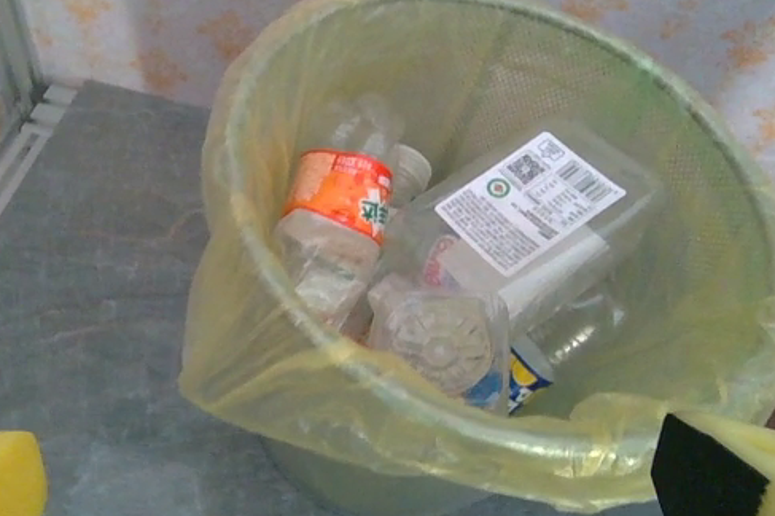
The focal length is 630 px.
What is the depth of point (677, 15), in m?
0.489
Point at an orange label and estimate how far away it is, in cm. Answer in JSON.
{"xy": [342, 187], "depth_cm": 33.1}
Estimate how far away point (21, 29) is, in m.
0.597
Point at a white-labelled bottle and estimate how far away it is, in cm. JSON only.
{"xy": [330, 231], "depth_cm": 32.5}
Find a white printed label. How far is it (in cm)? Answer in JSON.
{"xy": [541, 191], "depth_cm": 34.1}
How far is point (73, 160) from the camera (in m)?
0.588
